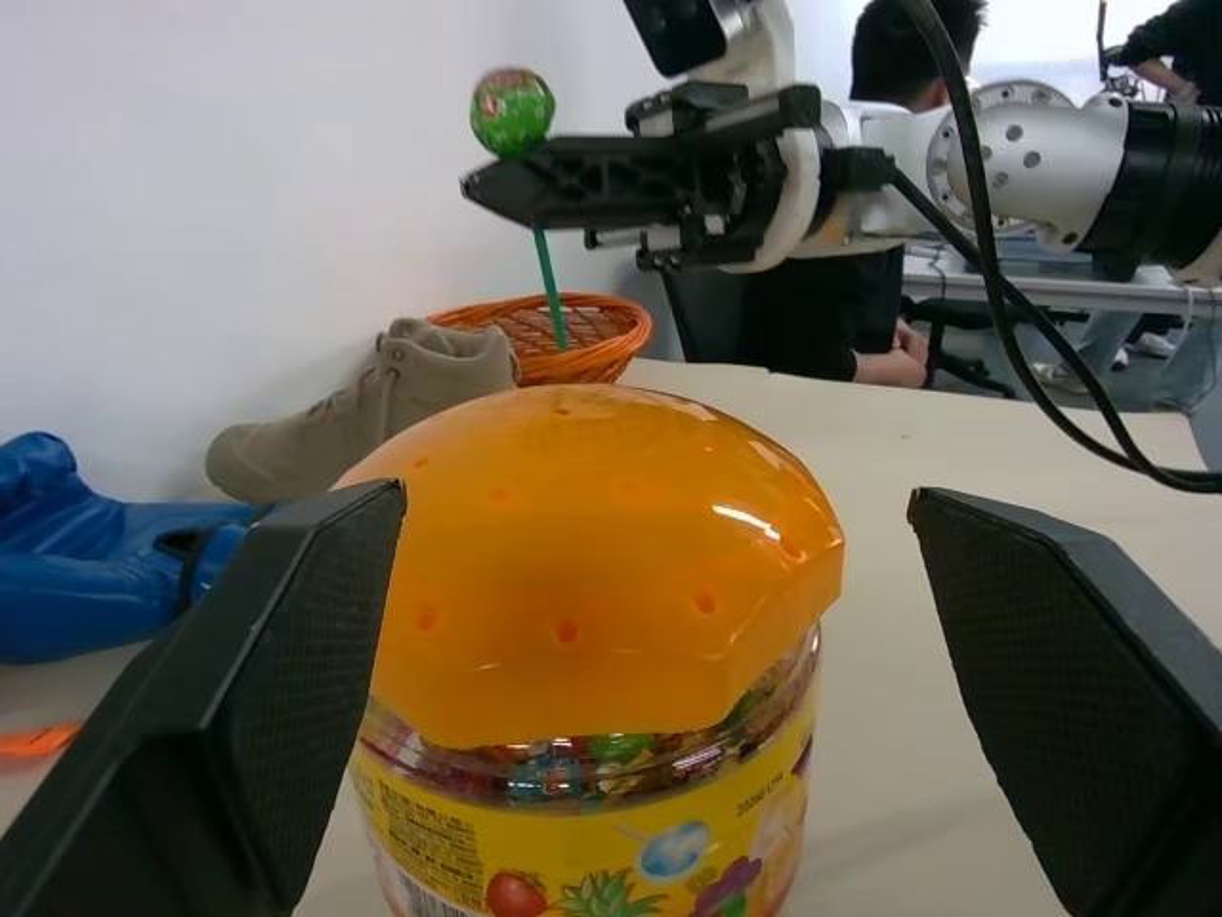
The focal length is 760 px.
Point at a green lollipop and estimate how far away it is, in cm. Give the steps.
Position in the image: (510, 104)
Edge pixels: (470, 113), (554, 113)
Size in the image = 554 - 470 = 84 px
True size ≈ 2.5 cm
Depth = focal length × true size / size in the image = 760 × 2.5 / 84 = 22.6 cm
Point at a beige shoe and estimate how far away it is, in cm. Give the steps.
Position in the image: (426, 367)
Edge pixels: (215, 485), (499, 330)
Size in the image = √((499 - 215)² + (485 - 330)²) = 324 px
True size ≈ 26.0 cm
Depth = focal length × true size / size in the image = 760 × 26.0 / 324 = 61.0 cm
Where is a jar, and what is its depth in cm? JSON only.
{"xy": [642, 793], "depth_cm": 15.4}
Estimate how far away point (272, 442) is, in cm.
61.2
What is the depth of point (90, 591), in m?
0.429
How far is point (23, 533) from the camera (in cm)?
45.9
